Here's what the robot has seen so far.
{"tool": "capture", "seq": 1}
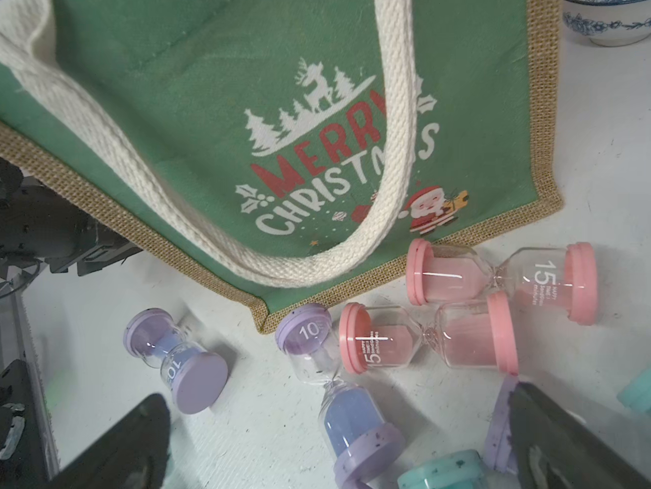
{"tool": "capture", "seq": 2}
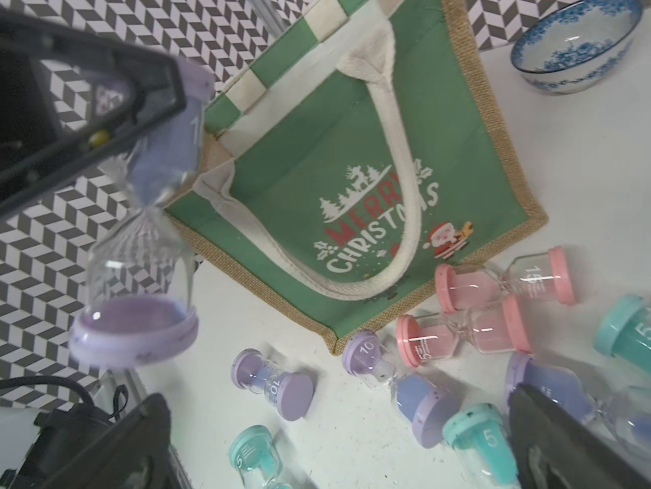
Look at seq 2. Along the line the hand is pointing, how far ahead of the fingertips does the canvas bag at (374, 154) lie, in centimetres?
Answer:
About 17.4 cm
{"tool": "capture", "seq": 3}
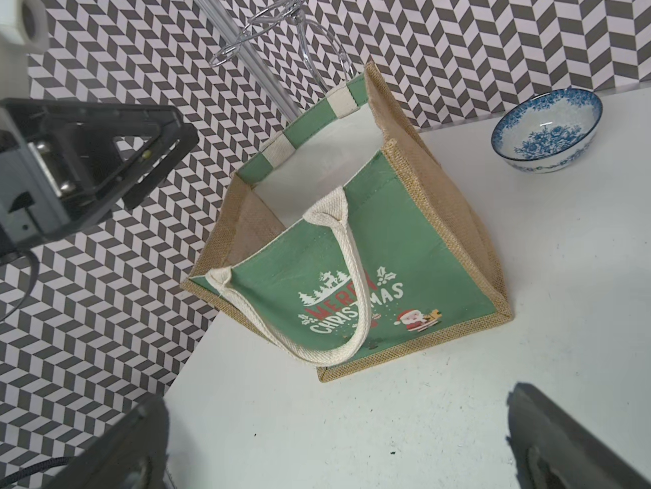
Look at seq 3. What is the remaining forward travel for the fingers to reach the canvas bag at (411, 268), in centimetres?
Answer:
About 19.9 cm
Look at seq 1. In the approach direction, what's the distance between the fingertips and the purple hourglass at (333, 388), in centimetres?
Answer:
About 8.7 cm
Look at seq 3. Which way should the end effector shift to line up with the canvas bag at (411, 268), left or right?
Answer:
Right
